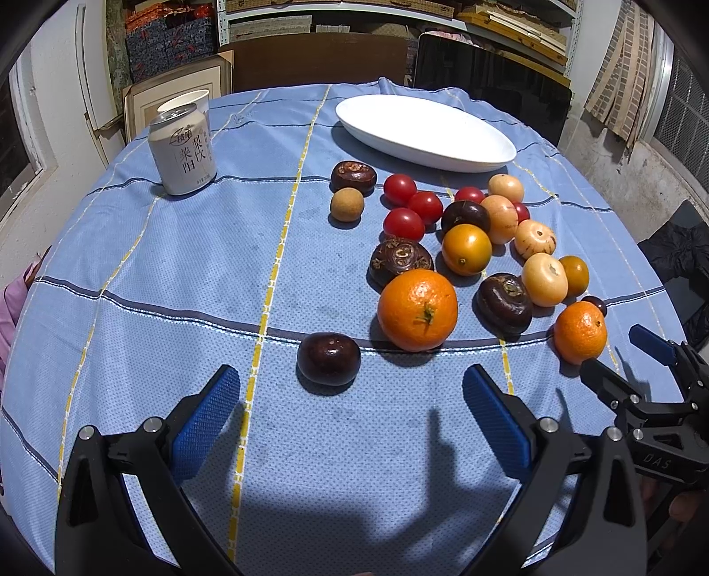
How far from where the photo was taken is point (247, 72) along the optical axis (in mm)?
917

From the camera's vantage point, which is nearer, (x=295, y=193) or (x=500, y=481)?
(x=500, y=481)

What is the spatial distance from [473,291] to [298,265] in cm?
13.1

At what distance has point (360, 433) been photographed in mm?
130

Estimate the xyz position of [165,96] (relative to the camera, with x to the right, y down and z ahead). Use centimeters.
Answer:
(-92.4, -97.5, 85.3)

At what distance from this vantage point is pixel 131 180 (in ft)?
0.829

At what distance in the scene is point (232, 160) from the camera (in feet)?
0.930

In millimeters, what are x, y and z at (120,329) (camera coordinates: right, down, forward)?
(-172, 28, 149)

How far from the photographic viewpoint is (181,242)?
20.4 centimetres

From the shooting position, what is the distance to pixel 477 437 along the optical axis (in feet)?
0.420

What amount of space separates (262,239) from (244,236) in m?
0.017

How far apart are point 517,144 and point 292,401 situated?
1.811ft

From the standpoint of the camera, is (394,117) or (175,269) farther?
(394,117)

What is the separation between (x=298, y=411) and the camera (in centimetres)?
13.5

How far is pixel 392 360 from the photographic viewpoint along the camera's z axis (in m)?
0.157

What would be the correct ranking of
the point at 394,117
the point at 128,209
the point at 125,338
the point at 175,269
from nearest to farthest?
the point at 125,338
the point at 175,269
the point at 128,209
the point at 394,117

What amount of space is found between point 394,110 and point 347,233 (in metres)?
0.317

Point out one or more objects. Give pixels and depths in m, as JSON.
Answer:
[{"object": "drink can", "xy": [181, 150], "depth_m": 0.201}, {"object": "paper cup", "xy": [185, 99], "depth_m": 0.242}, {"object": "dark plum", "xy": [329, 357], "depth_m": 0.128}, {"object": "big orange", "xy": [417, 310], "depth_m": 0.133}, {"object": "empty white oval plate", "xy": [426, 132], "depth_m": 0.350}]
